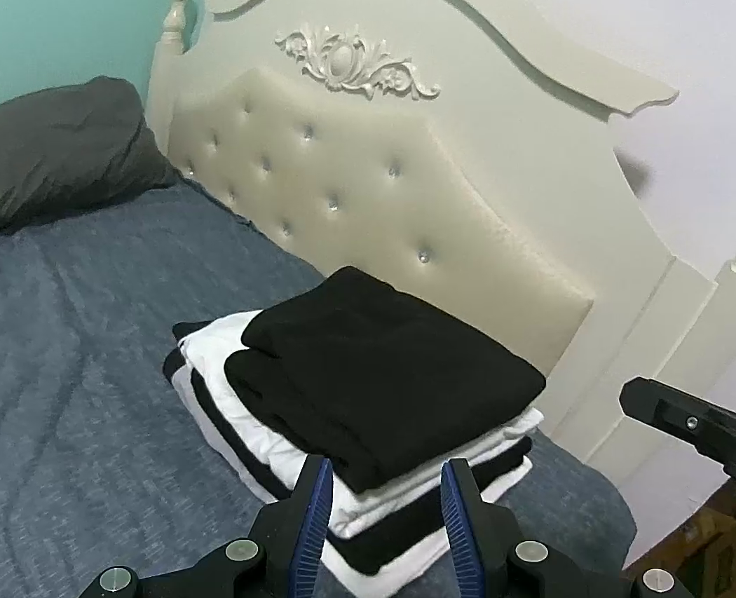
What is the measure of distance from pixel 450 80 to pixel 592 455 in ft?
1.954

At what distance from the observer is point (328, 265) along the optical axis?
78.6 centimetres

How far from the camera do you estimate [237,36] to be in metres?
0.806

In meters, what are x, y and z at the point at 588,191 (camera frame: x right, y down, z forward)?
(0.278, -0.145, 0.493)

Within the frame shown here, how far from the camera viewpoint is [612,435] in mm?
533

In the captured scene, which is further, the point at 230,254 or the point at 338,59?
the point at 230,254

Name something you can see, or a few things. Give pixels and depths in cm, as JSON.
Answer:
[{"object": "headboard", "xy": [383, 205], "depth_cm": 67.8}]

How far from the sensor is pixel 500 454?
0.367 m

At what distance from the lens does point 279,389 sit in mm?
321

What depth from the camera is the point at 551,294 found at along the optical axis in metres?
0.547

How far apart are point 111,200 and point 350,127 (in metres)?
0.582

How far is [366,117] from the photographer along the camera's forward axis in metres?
0.661

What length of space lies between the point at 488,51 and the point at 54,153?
2.760 feet

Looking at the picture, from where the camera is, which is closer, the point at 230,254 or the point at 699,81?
the point at 699,81

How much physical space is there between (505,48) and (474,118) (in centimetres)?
11.6

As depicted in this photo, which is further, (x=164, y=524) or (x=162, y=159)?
(x=162, y=159)

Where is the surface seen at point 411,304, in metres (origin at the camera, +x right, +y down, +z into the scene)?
(0.043, 0.005, 0.423)

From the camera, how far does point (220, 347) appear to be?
44.4 centimetres
